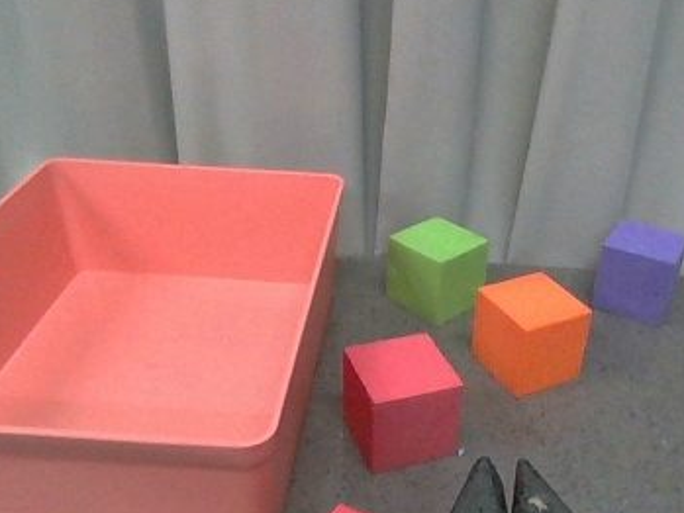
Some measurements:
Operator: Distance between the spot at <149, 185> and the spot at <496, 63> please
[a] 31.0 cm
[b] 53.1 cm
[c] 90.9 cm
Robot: a
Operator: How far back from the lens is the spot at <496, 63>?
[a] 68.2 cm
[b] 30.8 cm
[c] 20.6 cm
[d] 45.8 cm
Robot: a
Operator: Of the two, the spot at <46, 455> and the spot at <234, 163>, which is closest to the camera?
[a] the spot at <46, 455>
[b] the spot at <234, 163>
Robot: a
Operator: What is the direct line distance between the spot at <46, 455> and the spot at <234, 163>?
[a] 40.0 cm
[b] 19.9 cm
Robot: a
